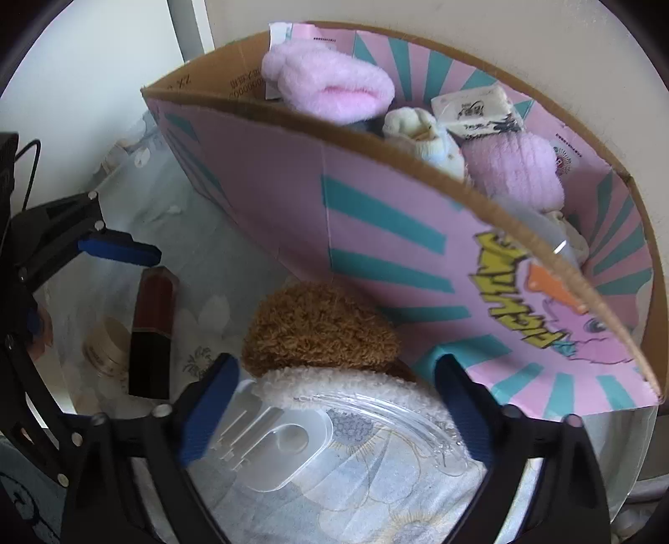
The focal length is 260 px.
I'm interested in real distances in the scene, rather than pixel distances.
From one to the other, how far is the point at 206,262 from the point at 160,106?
0.352ft

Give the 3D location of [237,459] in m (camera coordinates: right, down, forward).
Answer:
(-0.052, 0.096, 0.108)

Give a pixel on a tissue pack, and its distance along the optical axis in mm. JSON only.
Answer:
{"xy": [477, 109], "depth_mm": 99}

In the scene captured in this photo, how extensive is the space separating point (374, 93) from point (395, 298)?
117 millimetres

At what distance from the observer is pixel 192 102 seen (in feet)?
0.25

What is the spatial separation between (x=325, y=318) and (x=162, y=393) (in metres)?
0.11

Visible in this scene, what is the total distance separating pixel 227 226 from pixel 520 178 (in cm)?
19.2

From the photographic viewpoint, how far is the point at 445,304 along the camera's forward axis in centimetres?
7.6

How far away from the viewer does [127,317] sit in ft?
0.47

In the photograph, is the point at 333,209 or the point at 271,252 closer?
the point at 333,209

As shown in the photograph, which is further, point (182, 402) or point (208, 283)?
point (208, 283)

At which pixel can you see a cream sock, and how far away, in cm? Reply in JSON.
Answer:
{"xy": [427, 138], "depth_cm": 11.3}

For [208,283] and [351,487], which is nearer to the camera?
[351,487]

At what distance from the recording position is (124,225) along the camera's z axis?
175mm

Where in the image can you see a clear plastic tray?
(272, 440)

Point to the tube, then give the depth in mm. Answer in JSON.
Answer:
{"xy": [153, 335], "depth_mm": 123}

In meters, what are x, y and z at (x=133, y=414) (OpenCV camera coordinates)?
(-0.136, 0.091, 0.119)

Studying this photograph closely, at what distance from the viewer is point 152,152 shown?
0.21m

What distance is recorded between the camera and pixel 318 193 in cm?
7.7

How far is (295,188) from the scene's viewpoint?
83 mm

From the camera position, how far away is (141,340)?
0.12 metres
